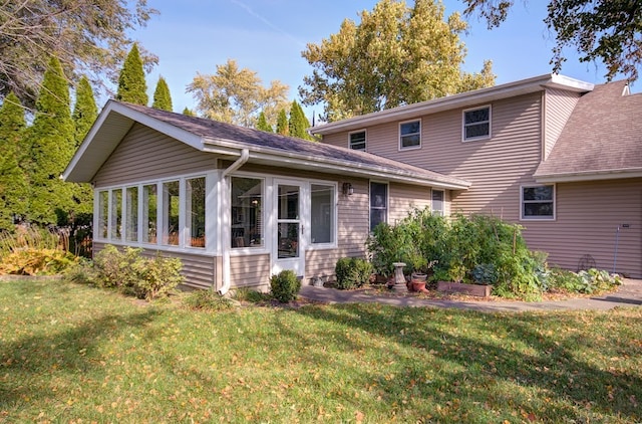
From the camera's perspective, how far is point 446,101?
11.8 meters

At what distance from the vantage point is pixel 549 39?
6.48 m

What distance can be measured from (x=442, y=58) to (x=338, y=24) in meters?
6.89

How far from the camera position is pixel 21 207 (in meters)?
10.5

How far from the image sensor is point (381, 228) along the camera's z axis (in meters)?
8.28

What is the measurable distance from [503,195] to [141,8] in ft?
55.7

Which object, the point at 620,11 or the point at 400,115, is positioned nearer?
the point at 620,11

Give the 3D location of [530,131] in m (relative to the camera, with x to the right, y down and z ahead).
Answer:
(5.93, -2.29, 10.83)

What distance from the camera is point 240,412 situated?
2.85 m

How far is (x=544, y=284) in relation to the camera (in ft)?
23.6

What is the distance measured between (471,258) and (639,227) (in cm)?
513

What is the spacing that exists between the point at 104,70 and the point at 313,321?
1612cm

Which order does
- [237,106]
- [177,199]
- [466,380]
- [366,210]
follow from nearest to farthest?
[466,380], [177,199], [366,210], [237,106]

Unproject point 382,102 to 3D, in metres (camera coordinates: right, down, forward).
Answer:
(3.94, -6.96, 24.44)

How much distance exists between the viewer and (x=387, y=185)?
995 cm

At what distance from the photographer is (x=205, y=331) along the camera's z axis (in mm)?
4660

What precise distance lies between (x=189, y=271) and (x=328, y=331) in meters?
3.59

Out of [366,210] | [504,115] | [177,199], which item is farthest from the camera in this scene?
[504,115]

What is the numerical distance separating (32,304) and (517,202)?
11.6 meters

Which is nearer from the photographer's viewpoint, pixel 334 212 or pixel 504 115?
pixel 334 212

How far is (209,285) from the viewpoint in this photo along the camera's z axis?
664 centimetres

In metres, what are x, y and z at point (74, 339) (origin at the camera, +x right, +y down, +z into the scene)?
(-2.83, 1.46, 4.39)

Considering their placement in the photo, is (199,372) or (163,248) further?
(163,248)
